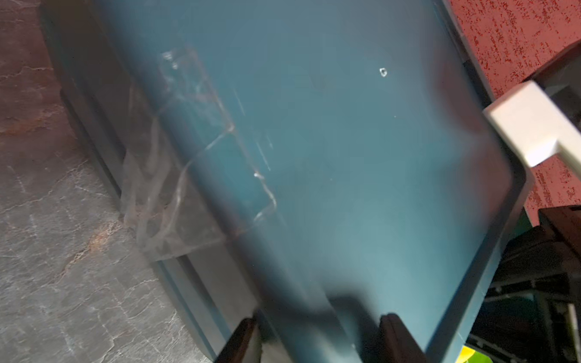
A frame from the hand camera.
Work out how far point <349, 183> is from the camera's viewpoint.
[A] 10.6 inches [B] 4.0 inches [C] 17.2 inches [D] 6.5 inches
[B] 4.0 inches
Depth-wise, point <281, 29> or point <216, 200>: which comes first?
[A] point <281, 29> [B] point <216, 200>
[B] point <216, 200>
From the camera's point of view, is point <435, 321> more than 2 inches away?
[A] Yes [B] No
[A] Yes
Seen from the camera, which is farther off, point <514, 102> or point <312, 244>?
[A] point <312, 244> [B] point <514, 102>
[B] point <514, 102>
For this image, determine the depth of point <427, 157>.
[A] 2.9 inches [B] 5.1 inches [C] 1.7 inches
[B] 5.1 inches
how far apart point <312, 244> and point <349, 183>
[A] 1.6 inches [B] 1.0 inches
[B] 1.0 inches
